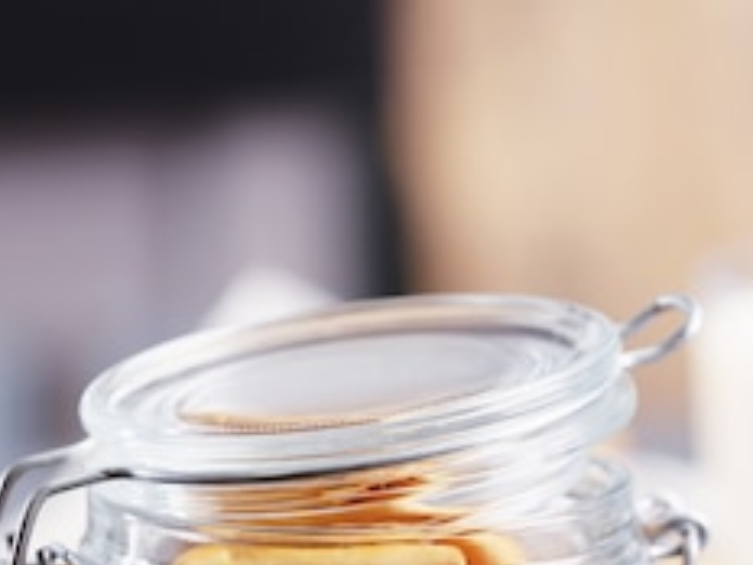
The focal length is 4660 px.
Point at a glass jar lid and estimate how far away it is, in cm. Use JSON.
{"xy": [368, 388], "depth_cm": 71.0}
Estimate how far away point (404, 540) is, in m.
0.68
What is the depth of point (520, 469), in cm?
68.2
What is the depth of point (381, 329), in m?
0.72
